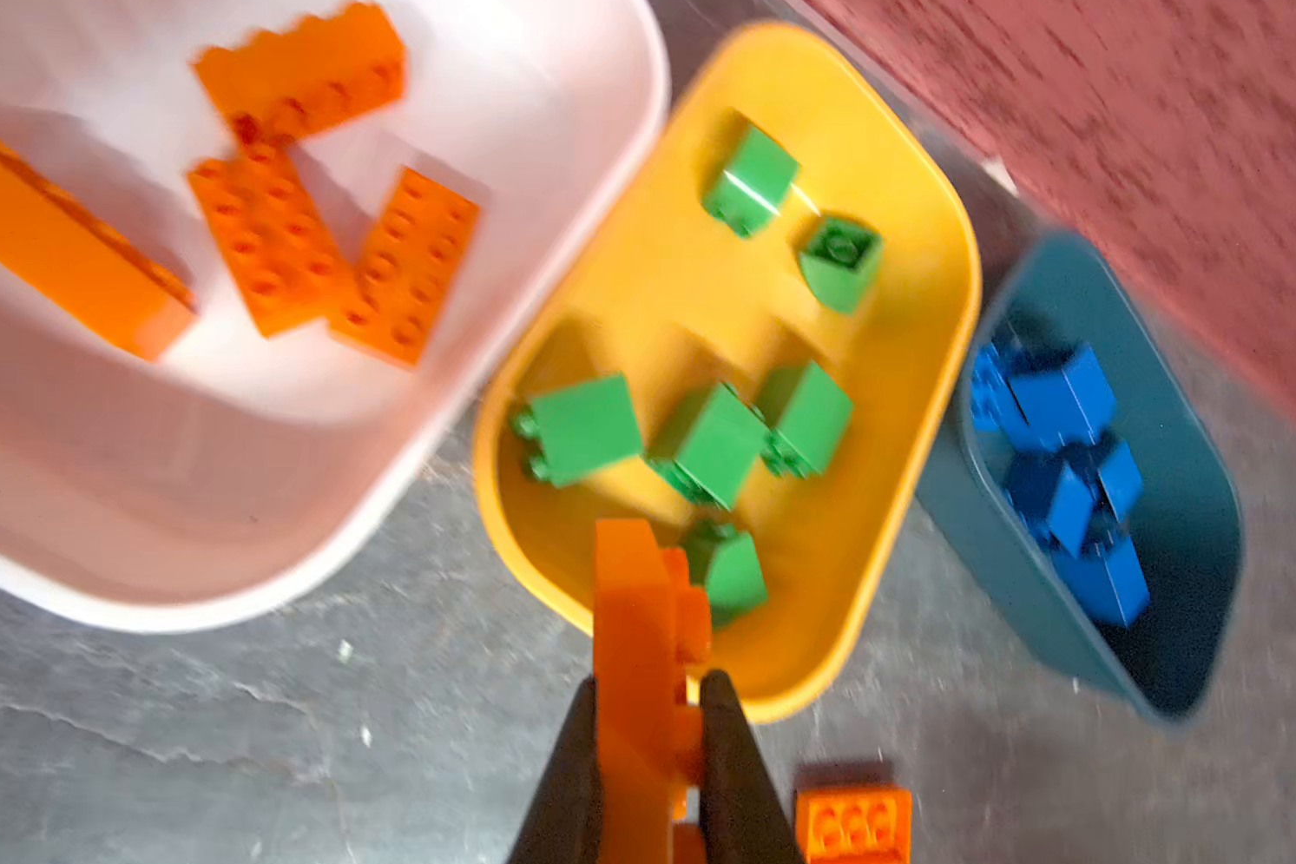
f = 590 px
Query: Trimming the picture strip by strip from its top, does the studs-up orange brick @ x=307, y=78 survive longer than the blue brick @ x=1049, y=494?
a: yes
b: no
Result: b
Query: With left and right reversed by mistake, which of the blue brick @ x=1049, y=494 or the studs-up orange brick @ x=307, y=78 would be picked as 'the one on the right'?
a: the studs-up orange brick
b: the blue brick
Result: a
Query: If a depth image from this camera shows near things brighter, would the studs-up orange brick @ x=307, y=78 appear brighter than the blue brick @ x=1049, y=494?
a: no
b: yes
Result: b
Query: Would the left-right distance between the studs-up orange brick @ x=307, y=78 and the blue brick @ x=1049, y=494 start shrinking if the studs-up orange brick @ x=307, y=78 rolled toward the right of the picture?
a: no
b: yes
Result: b
